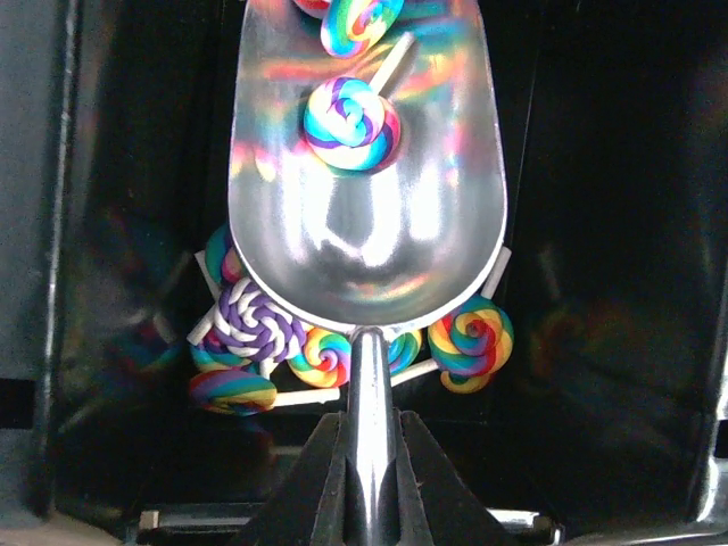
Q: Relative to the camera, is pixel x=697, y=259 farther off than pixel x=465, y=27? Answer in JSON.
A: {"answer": false}
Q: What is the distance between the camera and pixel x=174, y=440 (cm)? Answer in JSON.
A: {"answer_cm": 11.9}
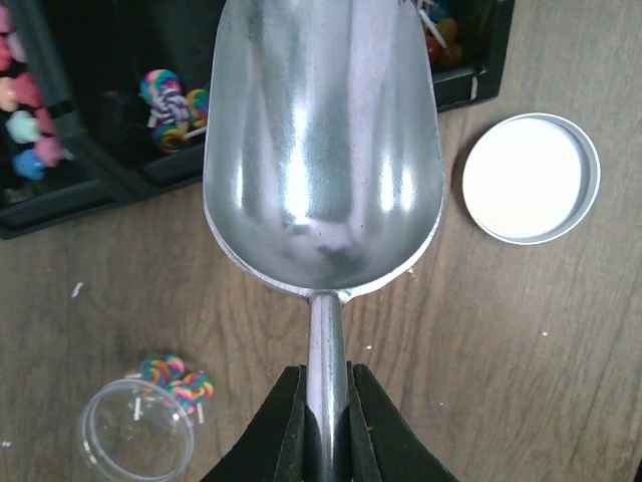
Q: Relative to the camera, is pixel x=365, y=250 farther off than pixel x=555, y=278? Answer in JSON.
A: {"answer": false}
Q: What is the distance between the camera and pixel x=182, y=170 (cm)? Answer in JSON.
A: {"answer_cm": 25.3}
